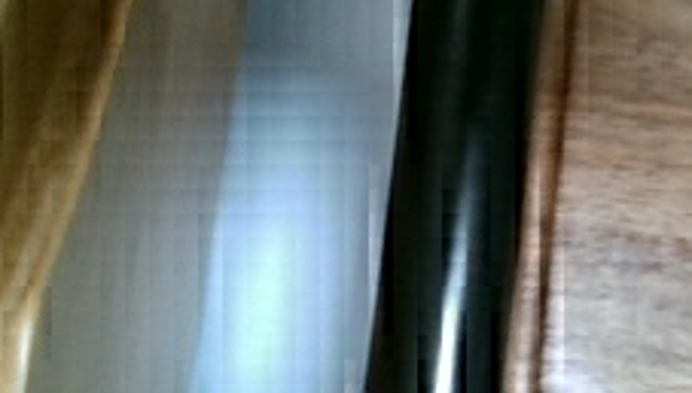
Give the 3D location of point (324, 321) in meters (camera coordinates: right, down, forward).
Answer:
(-0.005, 0.029, 0.221)

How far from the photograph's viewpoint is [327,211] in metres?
0.223

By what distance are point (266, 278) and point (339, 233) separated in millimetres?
20

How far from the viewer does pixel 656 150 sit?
20.5 centimetres

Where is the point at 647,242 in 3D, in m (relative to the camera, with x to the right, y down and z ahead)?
(0.067, 0.010, 0.204)

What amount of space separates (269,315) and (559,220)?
7.0cm

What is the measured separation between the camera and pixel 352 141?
224mm

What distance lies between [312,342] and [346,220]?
0.029m

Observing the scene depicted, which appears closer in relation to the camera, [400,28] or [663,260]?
[663,260]

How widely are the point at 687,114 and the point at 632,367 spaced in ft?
0.191

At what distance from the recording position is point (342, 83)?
22.5 cm

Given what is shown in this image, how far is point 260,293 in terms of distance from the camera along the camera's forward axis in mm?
223

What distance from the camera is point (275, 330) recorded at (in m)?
0.222

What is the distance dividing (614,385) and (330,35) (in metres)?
0.104

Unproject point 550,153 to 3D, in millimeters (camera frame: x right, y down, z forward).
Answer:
(46, -9, 207)

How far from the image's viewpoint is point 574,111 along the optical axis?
20.7 centimetres

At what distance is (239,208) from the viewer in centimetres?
22.4

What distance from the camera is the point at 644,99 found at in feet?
0.677
